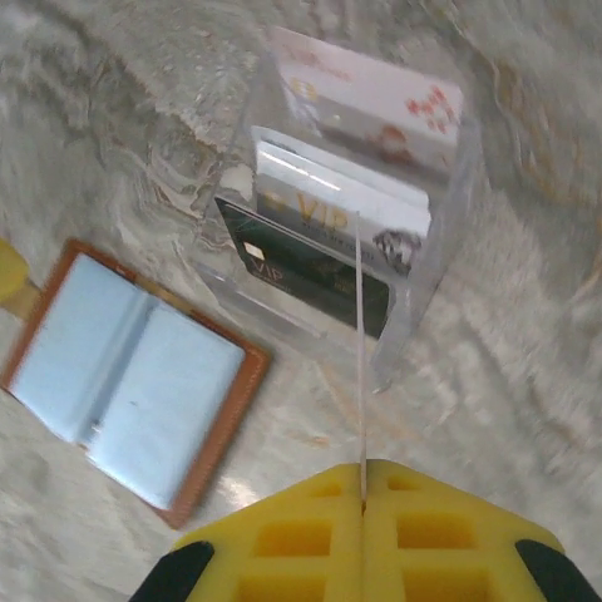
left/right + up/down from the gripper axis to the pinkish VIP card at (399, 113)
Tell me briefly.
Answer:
Just 0.016 metres right and 0.057 metres up.
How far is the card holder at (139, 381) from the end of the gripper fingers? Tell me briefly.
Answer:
About 0.208 metres.
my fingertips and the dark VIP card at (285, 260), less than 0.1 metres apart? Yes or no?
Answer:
No
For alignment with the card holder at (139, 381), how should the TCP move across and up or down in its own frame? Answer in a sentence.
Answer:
The gripper should go 0.118 metres left and 0.080 metres down.
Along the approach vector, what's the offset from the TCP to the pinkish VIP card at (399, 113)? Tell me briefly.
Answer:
About 0.140 metres, forward only.
